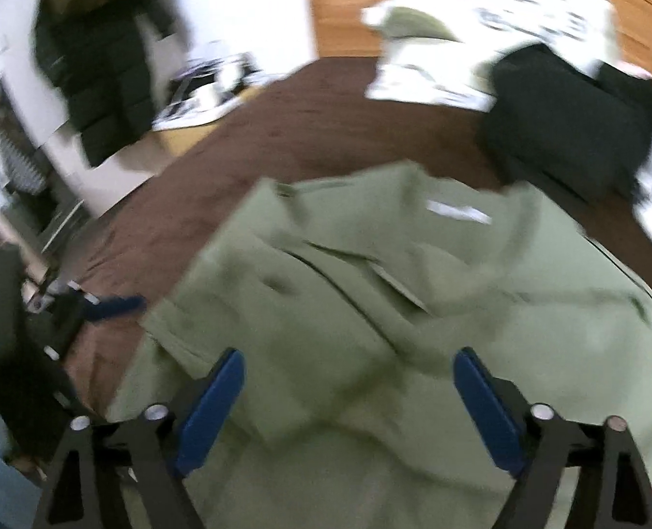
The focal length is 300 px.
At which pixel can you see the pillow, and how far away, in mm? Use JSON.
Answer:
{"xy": [468, 44], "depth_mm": 458}

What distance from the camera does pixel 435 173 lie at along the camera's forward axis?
364 mm

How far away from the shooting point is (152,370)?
252 mm

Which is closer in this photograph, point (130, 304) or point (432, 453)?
point (432, 453)

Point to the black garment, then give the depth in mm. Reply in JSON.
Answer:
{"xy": [566, 126], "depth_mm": 255}

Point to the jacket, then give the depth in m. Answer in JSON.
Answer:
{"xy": [420, 333], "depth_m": 0.205}

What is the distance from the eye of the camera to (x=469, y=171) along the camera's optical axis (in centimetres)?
35.5

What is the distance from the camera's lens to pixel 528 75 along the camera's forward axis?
29.9 centimetres

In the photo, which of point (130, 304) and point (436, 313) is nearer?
point (130, 304)

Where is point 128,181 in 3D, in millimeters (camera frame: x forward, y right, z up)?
(1213, -1002, 419)

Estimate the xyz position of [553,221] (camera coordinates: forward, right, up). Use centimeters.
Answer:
(24.3, 23.6, 4.7)

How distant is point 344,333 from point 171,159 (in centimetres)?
147.0

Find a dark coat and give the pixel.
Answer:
(100, 59)

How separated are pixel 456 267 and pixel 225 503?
0.987ft

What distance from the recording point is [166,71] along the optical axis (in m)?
1.089

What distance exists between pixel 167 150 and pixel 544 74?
1.493 meters

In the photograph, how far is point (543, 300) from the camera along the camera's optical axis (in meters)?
0.219

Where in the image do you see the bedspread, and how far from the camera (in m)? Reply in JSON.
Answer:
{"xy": [262, 131], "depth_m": 0.508}

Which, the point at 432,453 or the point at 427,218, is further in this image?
the point at 427,218

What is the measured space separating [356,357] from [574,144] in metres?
0.362

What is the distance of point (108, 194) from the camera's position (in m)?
1.177

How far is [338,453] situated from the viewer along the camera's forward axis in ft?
0.637
